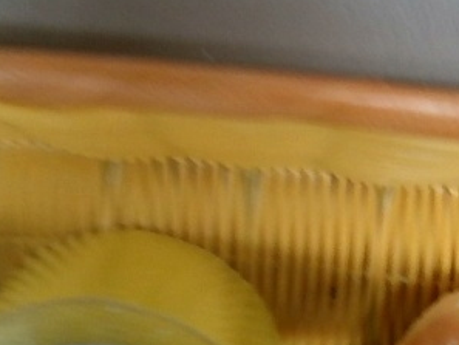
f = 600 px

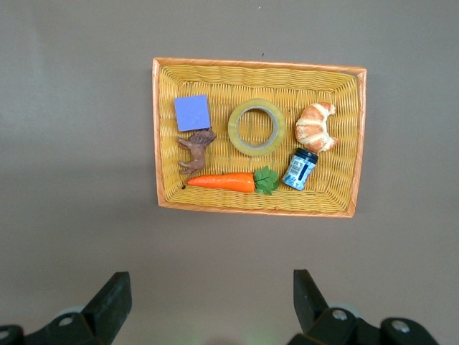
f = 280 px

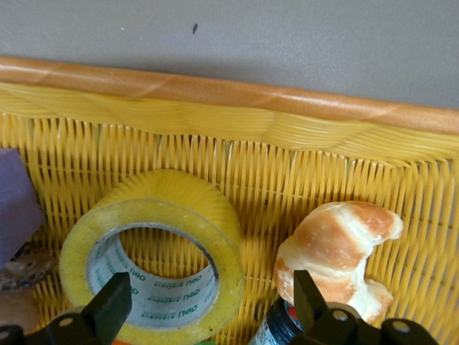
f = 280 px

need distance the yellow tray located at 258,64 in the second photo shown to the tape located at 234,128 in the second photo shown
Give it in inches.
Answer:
The tape located at 234,128 in the second photo shown lies at a distance from the yellow tray located at 258,64 in the second photo shown of about 4.9in.
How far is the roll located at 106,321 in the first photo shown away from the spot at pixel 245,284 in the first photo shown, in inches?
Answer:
Taking depth into account, the roll located at 106,321 in the first photo shown and the spot at pixel 245,284 in the first photo shown are 2.2in apart.
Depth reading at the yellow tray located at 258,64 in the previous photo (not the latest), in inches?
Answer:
Seen from the camera, the yellow tray located at 258,64 in the previous photo (not the latest) lies at a depth of 19.7in.
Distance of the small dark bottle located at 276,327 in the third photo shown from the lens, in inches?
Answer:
The small dark bottle located at 276,327 in the third photo shown appears at a camera distance of 8.0in.
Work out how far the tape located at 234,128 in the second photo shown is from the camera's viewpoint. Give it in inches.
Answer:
The tape located at 234,128 in the second photo shown appears at a camera distance of 21.2in.
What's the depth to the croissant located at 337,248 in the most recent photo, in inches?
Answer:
The distance between the camera and the croissant located at 337,248 in the most recent photo comes out to 6.7in.
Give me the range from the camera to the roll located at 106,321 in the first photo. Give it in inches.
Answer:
Relative to the camera, the roll located at 106,321 in the first photo sits at a depth of 6.6in.
